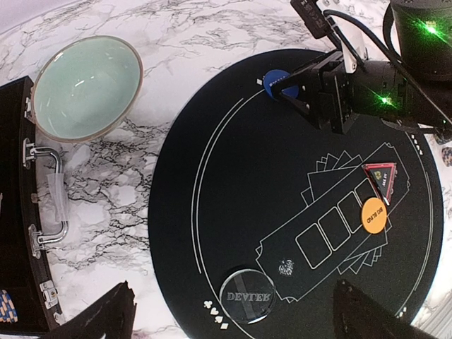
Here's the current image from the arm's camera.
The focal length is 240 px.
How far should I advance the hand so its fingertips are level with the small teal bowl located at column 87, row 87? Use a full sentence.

The gripper's remaining advance to be level with the small teal bowl located at column 87, row 87 is 17.2 centimeters.

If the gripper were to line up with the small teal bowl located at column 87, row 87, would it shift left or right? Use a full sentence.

In this image, the small teal bowl located at column 87, row 87 sits on the gripper's left.

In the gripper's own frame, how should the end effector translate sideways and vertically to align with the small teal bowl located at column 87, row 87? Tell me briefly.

Move 15.7 centimeters left and 8.2 centimeters up.

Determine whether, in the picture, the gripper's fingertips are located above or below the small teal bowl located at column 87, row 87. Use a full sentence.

The gripper's fingertips appear below the small teal bowl located at column 87, row 87 in the picture.

